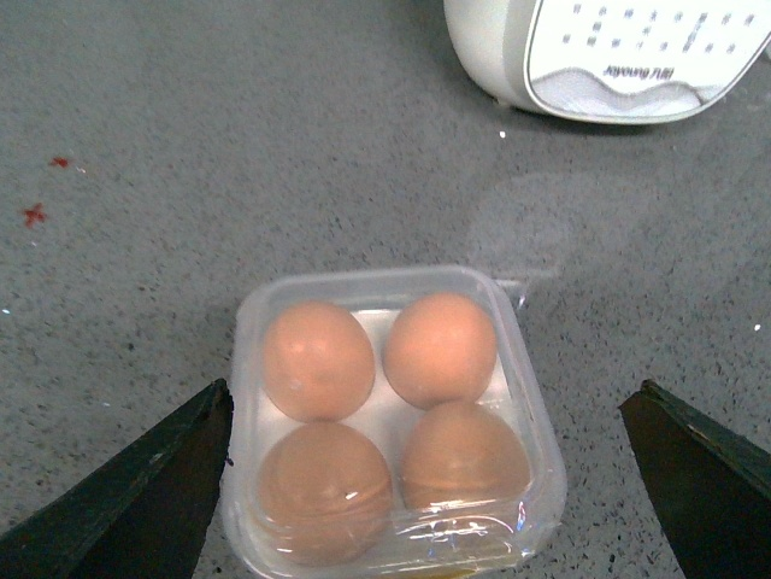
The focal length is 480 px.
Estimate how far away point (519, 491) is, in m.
0.14
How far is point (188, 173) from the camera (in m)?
0.30
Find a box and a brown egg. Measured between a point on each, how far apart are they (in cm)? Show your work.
Box: pixel (466, 539), depth: about 14.2 cm
Brown egg: pixel (317, 349), depth: about 15.6 cm
Difference across the image: about 7.2 cm
Depth difference = 15.6 - 14.2 = 1.4 cm
Total distance = sqrt(difference across the image^2 + depth difference^2) = sqrt(7.2^2 + 1.4^2) = 7.3 cm
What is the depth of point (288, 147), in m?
0.32
